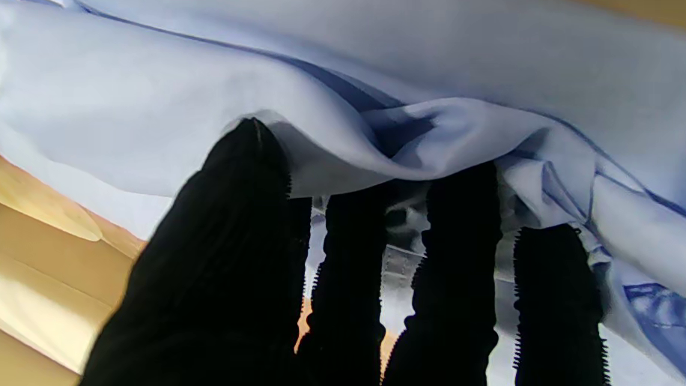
**Please tell me the depth of the point at x=14, y=201 as seen from the camera. In cm, please. Round it. Just the number.**
57

**Tell me the distance from the camera to the point at x=94, y=227. In cm, please. Round it. Just the number.**
52

**For this image, determine the depth of the point at x=4, y=358. In cm, please. Round it. Just the number.**
46

**How far from the camera would you say the point at x=53, y=315 is, in cm? Round it. Just the number.**
48

**Q: distance between the point at x=94, y=227 and the point at x=53, y=315, in cm? Round it. Just the number.**
12

**Give the depth of the point at x=86, y=288 relative to the camera. In cm, please. Round it. Just the number.**
51

**Looking at this photo, what's the depth of the point at x=74, y=268, in cm? Round it. Just the number.**
53

